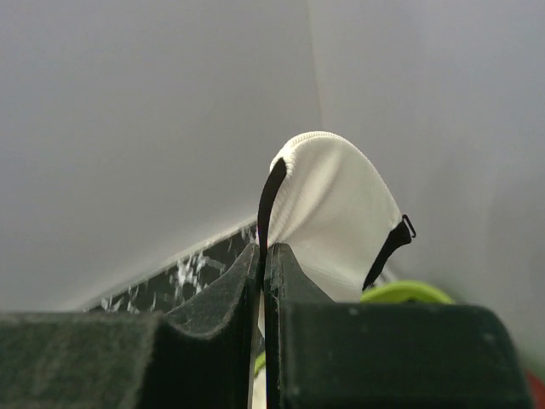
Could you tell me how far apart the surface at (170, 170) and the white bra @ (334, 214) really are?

The estimated distance from the white bra @ (334, 214) to the surface at (170, 170) is 45.3 centimetres.

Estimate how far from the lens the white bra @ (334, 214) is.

From the viewpoint of this photo, the white bra @ (334, 214) is 15.7 centimetres away.

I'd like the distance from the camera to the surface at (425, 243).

The camera is separated from the surface at (425, 243) by 46.7 centimetres.

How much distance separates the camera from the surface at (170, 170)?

The camera sees the surface at (170, 170) at a depth of 56.9 centimetres.

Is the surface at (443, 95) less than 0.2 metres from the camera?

no

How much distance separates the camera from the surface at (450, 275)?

Relative to the camera, the surface at (450, 275) sits at a depth of 44.1 centimetres.

